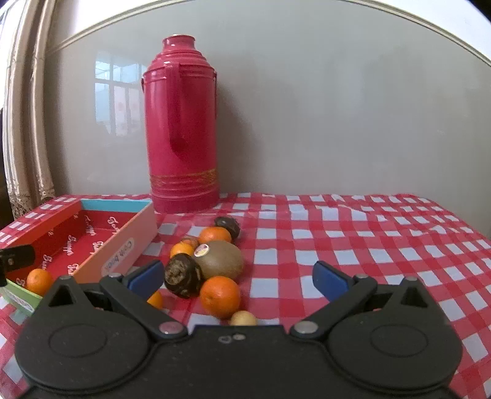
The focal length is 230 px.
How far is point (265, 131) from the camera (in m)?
0.516
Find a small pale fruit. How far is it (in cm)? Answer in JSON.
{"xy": [243, 318], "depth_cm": 17.2}
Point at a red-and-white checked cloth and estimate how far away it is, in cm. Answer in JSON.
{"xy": [368, 245], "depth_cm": 30.4}
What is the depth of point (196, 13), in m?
0.418
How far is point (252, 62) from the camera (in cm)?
46.0
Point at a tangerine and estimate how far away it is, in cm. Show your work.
Pixel: (219, 295)
Edge pixels: (201, 287), (240, 306)
Span in the image = sqrt((240 - 201)^2 + (306 - 287)^2) = 43 px
Actual span: about 3.9 cm
Distance from the camera = focal length * actual span / span in the image = 230 * 3.9 / 43 = 20.9 cm
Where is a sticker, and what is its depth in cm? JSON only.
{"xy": [201, 250], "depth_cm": 24.4}
